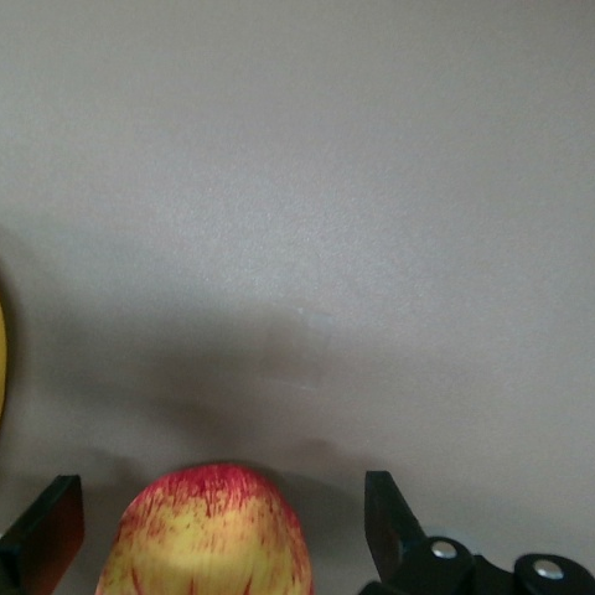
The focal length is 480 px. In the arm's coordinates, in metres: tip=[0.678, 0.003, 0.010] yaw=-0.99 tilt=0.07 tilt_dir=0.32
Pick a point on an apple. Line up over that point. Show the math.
Apple: pixel (212, 529)
Spot straight below the gripper: (226, 484)
Offset right in the picture: about -0.003 m
Offset up in the picture: about -0.003 m
Picture right, in the arm's axes = (cos(yaw), sin(yaw)) = (cos(-0.99), sin(-0.99)) = (0.549, -0.836)
Picture up, in the arm's axes = (-sin(yaw), cos(yaw)) = (0.836, 0.549)
Move = offset right * picture right + offset up * picture up = -0.003 * (0.549, -0.836) + (-0.003) * (0.836, 0.549) = (-0.004, 0.001) m
Goal = tip + move = (0.678, 0.003) + (-0.004, 0.001) = (0.674, 0.004) m
Distance to move = sqrt((-0.004)^2 + 0.001^2) = 0.004 m
Already lined up (within 0.02 m)? 0.004 < 0.02, so yes
